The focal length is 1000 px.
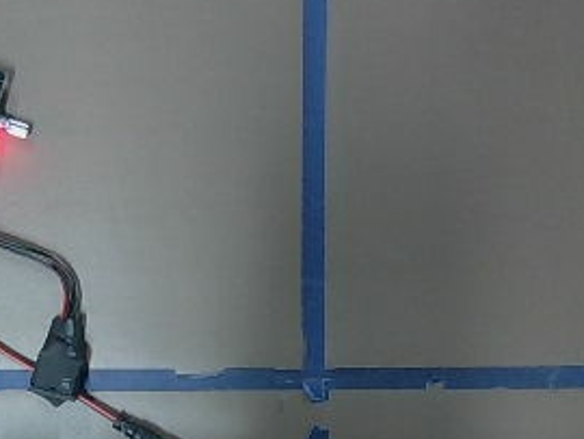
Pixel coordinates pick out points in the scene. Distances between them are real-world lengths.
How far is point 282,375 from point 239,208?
0.08 m

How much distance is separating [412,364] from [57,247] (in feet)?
0.55

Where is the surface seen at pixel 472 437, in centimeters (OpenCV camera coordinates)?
(8.1, 9.8, 45.7)

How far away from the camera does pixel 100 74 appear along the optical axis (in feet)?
1.44

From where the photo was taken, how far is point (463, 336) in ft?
1.50

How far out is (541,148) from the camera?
46.0 cm

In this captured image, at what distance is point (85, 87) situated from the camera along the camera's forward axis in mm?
440

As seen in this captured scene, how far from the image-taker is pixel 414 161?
1.491 ft

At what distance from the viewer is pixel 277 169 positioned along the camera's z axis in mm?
448

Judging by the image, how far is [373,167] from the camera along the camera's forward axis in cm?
45.2

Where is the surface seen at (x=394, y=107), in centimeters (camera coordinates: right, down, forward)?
(4.4, -4.8, 45.3)

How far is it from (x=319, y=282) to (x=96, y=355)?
105 millimetres

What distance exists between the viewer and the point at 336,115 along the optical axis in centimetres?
45.1

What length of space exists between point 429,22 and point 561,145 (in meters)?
0.08

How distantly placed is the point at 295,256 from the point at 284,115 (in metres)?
0.06

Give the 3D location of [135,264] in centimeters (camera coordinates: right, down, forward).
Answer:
(-6.9, 2.0, 44.2)

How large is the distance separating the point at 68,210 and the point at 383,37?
0.16 meters

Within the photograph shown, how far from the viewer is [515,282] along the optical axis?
45.9 centimetres
